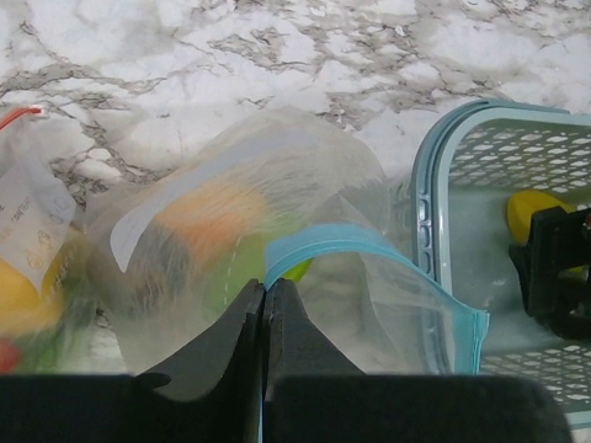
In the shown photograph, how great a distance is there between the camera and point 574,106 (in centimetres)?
53.1

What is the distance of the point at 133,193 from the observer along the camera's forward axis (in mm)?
398

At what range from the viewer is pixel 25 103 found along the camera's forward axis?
0.385 m

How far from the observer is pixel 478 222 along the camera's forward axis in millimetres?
475

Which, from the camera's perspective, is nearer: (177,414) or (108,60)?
(177,414)

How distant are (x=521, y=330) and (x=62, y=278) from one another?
1.348 feet

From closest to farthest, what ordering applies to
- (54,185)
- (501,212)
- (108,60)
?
(54,185) < (108,60) < (501,212)

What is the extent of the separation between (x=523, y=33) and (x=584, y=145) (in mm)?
236

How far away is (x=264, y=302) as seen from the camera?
0.406 feet

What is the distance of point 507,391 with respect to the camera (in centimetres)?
3.3

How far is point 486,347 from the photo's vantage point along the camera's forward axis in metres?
0.461

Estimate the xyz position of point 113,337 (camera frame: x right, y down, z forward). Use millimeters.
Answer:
(-144, 92, 379)

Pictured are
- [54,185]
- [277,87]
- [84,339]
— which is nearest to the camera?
[54,185]

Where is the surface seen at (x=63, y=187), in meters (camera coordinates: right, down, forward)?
(-0.166, -0.024, 0.342)

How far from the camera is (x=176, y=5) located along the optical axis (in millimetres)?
428

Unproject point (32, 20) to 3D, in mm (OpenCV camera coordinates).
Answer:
(-217, -166, 395)

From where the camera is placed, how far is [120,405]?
1.26 inches

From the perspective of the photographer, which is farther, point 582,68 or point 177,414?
point 582,68

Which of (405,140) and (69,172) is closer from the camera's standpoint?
(69,172)

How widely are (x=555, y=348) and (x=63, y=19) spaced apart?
530 mm

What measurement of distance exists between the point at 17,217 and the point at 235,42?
0.820ft

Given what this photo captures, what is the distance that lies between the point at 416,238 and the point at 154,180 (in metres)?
0.232

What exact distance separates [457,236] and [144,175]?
0.966 feet
